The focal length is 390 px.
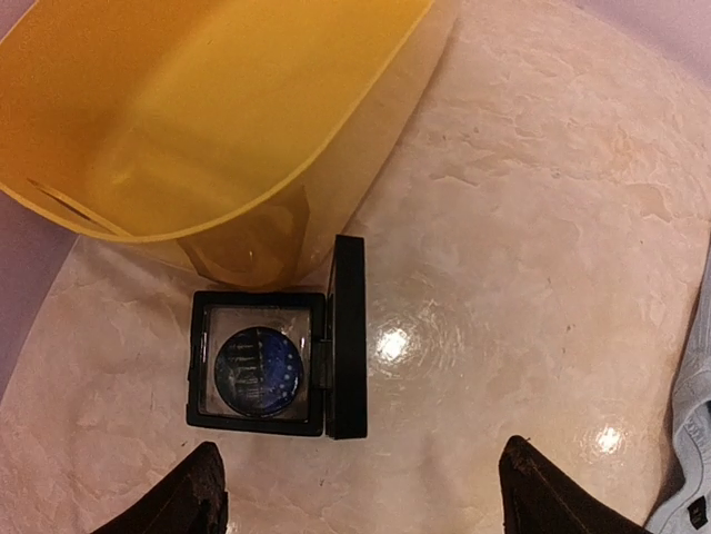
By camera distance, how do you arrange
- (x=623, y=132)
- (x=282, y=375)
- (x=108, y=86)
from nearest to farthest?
(x=282, y=375) → (x=108, y=86) → (x=623, y=132)

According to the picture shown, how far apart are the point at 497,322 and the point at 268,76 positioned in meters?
0.216

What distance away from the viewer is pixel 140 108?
0.238 m

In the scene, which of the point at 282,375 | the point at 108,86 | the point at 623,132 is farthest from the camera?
the point at 623,132

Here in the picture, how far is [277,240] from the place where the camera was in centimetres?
12.0

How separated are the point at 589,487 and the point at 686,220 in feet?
0.645

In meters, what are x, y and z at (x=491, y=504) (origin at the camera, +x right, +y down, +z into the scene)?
(0.069, 0.122, 0.169)

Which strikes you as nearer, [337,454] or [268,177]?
[337,454]

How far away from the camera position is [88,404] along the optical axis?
18.4cm

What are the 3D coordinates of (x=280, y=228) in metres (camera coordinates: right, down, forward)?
(-0.022, -0.011, 0.112)

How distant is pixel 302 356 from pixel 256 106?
0.162 meters

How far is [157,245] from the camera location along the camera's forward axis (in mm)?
92

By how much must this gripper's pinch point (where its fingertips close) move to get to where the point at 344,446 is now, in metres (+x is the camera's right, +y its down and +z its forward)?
(-0.007, 0.037, 0.086)

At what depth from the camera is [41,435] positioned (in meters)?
0.177

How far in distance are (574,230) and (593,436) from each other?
12.1cm

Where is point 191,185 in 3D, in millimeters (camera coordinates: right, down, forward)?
(-100, -50, 221)

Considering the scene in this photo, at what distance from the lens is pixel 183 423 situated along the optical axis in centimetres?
18.3

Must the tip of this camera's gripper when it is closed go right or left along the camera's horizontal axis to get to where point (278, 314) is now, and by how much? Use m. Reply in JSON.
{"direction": "left", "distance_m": 0.041}

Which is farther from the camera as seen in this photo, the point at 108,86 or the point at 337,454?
the point at 108,86

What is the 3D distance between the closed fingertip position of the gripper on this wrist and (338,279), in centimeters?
5.9

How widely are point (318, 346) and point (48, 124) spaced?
210 millimetres

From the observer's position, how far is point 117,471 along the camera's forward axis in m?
0.173

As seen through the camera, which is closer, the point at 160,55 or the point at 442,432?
the point at 442,432

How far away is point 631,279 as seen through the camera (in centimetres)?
20.2

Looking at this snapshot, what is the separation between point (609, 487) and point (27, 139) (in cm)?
38.8

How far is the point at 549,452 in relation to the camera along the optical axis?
176 mm

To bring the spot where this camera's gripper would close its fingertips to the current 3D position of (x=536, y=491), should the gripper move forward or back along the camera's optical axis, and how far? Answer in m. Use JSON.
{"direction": "back", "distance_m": 0.023}
